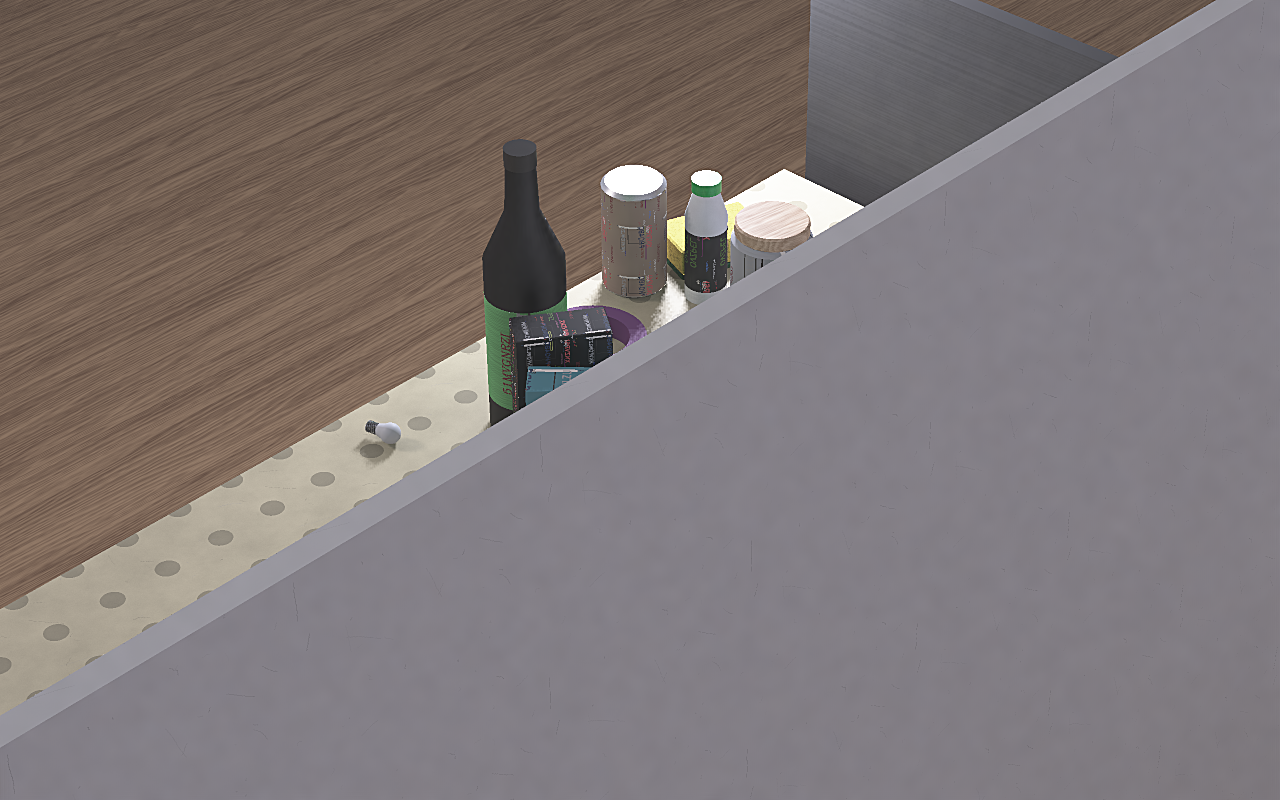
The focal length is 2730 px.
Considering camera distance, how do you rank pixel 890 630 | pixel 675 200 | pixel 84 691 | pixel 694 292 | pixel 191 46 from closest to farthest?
1. pixel 84 691
2. pixel 890 630
3. pixel 694 292
4. pixel 675 200
5. pixel 191 46

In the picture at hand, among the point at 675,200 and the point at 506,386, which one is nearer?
the point at 506,386

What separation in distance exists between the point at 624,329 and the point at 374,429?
11.07 inches

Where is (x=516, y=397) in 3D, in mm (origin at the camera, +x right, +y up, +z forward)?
(-109, 2, 2419)

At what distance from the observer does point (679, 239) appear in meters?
2.79

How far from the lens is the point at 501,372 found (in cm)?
252.1

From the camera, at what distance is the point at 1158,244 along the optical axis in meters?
2.09

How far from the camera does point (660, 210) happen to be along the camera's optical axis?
271.3 centimetres

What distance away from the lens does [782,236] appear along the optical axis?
2.60m

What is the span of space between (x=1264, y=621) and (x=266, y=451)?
157.0 cm

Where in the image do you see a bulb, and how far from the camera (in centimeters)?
[384, 431], 255.4 centimeters

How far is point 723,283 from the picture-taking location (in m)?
2.75

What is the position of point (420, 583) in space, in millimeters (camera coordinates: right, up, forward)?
(-127, -107, 1586)

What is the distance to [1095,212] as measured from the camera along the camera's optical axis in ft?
6.54

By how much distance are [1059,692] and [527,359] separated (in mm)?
538

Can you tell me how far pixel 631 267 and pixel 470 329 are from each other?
1.20m

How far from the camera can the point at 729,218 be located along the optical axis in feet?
9.25

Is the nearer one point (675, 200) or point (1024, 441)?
point (1024, 441)
